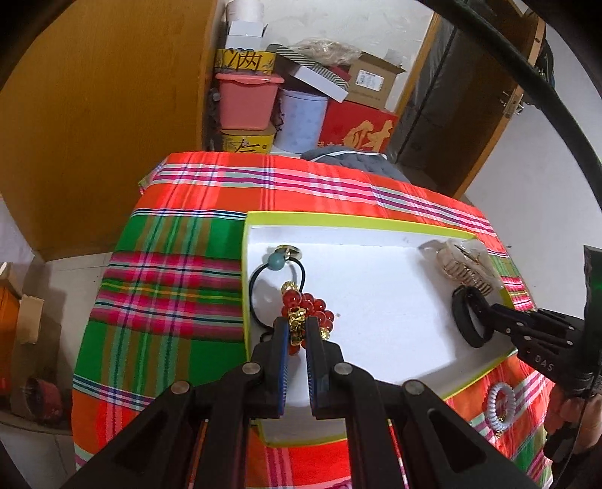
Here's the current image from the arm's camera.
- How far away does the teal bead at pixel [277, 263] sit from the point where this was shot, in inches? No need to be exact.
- About 7 in.
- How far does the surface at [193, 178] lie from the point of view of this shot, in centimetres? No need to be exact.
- Estimated at 23 cm.
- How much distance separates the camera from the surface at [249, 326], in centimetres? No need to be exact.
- Roughly 12 cm.
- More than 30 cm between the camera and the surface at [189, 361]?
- no
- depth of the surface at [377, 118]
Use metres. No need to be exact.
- Estimated at 0.90 m.
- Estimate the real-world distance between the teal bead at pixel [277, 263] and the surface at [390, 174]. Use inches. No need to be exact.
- Roughly 32 in.
